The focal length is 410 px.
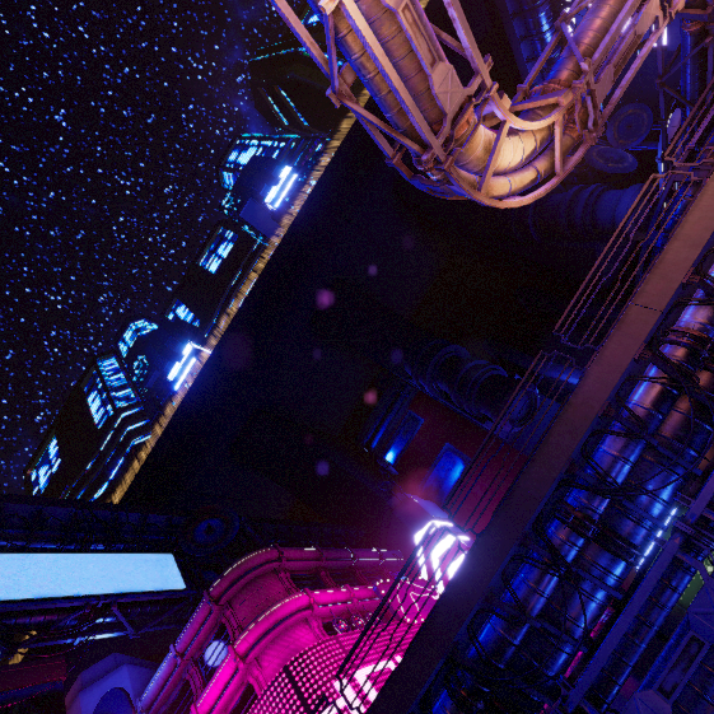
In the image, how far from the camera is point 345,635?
2719 centimetres

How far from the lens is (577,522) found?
31.7 ft

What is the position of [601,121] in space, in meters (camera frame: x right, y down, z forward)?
(8.47, -8.18, 14.23)

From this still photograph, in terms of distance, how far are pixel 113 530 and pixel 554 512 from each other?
33.9m

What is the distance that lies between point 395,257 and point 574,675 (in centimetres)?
6708

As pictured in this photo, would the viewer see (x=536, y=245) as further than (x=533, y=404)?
Yes

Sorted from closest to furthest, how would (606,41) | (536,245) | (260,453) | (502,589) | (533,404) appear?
(502,589) → (606,41) → (533,404) → (536,245) → (260,453)

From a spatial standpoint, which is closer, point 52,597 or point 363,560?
point 52,597

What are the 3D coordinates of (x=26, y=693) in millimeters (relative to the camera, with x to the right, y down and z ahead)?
(-18563, 18819, 22620)

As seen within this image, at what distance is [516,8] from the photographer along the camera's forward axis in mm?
39173

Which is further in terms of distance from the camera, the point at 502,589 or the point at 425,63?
the point at 502,589

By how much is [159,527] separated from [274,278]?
136 ft

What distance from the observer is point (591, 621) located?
10.0m

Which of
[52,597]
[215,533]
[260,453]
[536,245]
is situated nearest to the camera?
[52,597]

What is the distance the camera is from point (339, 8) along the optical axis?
774cm

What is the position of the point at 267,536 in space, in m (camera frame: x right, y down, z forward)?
(-10.44, 20.91, 47.41)

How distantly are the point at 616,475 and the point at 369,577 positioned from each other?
121ft

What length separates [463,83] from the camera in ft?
216

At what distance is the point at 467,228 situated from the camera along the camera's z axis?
6405 centimetres

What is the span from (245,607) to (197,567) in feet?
30.5

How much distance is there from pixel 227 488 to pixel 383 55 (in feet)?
232

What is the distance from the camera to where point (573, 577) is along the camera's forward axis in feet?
29.3

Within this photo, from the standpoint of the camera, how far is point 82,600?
27.2m
